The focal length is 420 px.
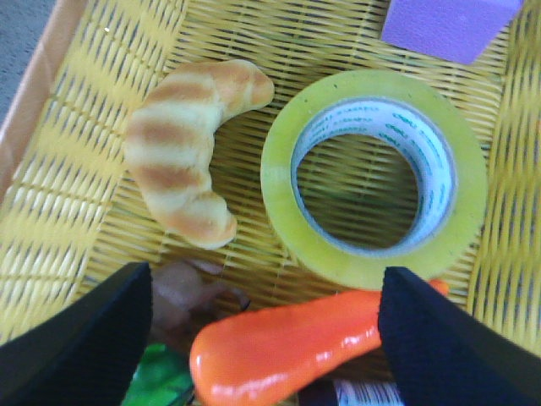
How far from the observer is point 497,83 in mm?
268

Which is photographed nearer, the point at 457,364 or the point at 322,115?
the point at 457,364

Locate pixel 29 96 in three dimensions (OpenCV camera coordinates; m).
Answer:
(-0.109, -0.045, 0.193)

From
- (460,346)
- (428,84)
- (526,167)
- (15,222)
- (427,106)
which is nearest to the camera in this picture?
(460,346)

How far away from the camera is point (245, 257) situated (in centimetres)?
24.4

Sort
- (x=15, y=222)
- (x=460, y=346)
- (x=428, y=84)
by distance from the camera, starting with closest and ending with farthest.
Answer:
1. (x=460, y=346)
2. (x=15, y=222)
3. (x=428, y=84)

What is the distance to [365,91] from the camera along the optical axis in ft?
0.718

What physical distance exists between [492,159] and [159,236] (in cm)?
20.7

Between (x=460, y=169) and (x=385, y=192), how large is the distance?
0.174 feet

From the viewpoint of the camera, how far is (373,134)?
0.249 metres

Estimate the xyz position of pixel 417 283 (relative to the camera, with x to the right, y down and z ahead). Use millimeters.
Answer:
(36, 22, 102)

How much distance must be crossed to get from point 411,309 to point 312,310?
0.122 m

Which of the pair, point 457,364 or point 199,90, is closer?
point 457,364

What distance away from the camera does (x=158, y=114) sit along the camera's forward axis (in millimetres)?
222

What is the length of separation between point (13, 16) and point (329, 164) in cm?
23.6

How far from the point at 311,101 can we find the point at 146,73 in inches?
4.10

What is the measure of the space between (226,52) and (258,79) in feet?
0.120

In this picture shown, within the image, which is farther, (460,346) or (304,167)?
(304,167)

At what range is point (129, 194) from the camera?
0.249 m

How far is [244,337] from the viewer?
0.194m

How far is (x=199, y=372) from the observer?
18.7 cm

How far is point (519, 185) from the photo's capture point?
0.239 m

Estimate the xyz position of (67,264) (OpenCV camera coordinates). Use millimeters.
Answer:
(-107, 38, 224)
